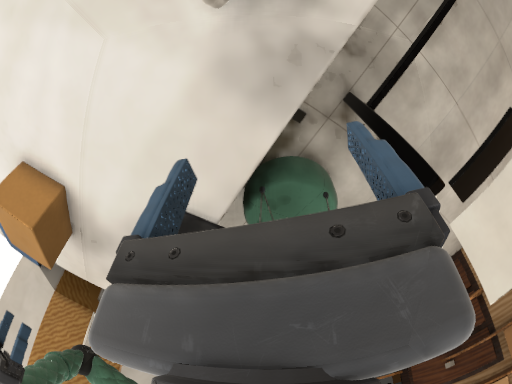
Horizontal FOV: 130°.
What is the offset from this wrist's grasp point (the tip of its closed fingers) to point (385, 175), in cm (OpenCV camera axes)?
(4.9, 2.0, -6.3)

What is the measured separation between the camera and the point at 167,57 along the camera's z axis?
7.55 inches

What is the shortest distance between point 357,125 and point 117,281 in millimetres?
146

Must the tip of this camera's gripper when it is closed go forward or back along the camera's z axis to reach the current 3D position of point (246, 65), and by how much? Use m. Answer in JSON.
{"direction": "forward", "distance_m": 0.049}

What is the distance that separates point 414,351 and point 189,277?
0.059 metres

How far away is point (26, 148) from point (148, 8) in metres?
0.343

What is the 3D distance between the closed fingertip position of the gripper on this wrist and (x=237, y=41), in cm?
12.5

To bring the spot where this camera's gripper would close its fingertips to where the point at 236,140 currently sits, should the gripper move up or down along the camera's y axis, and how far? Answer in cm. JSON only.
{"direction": "up", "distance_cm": 3.2}

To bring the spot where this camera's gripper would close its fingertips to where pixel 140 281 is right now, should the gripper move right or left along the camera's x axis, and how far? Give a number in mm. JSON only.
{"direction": "left", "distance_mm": 44}

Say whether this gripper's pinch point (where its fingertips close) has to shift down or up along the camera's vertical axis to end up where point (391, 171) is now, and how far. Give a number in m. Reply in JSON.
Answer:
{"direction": "down", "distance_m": 0.018}

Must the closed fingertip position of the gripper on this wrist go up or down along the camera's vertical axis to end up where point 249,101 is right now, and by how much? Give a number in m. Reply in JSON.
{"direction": "up", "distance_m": 0.068}

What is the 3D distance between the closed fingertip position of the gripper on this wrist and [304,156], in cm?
107.9

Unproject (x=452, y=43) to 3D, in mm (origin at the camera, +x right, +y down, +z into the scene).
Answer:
(1030, -779, 671)

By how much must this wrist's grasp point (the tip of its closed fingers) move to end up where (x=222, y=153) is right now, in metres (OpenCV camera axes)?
(-0.047, -0.019, 0.116)

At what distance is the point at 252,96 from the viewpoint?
0.724ft

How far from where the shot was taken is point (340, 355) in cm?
3.4

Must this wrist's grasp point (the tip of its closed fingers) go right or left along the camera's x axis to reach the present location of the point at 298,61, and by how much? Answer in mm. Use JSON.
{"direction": "right", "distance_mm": 35}

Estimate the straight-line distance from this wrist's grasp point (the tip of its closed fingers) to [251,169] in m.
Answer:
0.131

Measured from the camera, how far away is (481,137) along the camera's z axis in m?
0.978

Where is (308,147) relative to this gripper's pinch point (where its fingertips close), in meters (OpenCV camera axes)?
(0.269, -0.207, 1.000)
